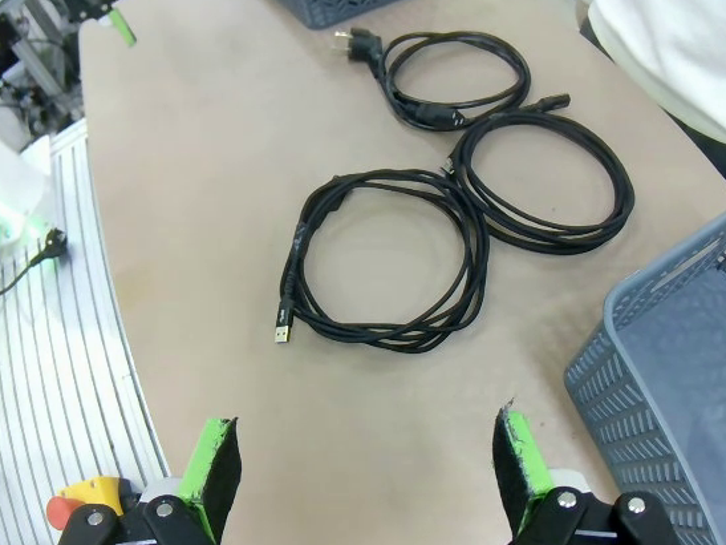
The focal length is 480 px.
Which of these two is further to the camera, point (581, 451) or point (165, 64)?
point (165, 64)

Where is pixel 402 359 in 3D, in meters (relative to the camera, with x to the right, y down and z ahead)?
(0.031, 0.067, 0.364)

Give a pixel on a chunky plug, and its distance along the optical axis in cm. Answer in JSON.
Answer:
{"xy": [366, 48], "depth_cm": 48.7}

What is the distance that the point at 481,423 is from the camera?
33.6 cm

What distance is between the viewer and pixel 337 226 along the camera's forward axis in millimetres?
421

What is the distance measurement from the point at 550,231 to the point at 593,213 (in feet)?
0.194

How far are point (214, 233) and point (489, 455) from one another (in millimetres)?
307

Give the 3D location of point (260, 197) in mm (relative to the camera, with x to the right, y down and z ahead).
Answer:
(-97, -71, 446)

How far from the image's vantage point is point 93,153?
0.514 meters

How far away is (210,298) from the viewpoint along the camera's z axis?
0.407 metres

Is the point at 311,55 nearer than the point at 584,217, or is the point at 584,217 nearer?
the point at 584,217

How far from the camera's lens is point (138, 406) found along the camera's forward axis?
52.3 centimetres

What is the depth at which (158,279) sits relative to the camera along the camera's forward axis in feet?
1.385

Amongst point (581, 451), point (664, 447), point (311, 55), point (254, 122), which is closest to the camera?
point (664, 447)

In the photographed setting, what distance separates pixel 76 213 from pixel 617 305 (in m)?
0.744

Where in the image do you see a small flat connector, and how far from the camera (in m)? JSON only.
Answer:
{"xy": [283, 332], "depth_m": 0.355}

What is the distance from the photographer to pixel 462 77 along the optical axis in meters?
0.482

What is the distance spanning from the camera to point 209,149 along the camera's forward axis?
48.2cm
